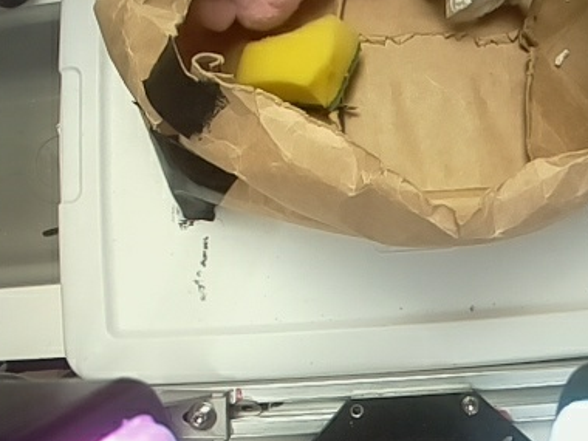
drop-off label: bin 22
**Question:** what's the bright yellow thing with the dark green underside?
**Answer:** a sponge

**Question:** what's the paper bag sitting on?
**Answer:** a white plastic surface

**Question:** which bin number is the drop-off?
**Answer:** bin 22

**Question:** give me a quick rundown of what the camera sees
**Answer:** An open brown paper bag sits on a white plastic lid or tray, with a yellow sponge and a pink object inside it. There's black tape-like material on the bag's left side and some black handwriting on the white surface. A metal rail with black parts runs along the bottom of the view.

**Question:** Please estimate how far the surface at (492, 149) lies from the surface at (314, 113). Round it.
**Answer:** 10 cm

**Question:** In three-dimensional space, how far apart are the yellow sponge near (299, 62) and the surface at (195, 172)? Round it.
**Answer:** 8 cm

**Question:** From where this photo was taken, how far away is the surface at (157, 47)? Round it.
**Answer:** 18 cm

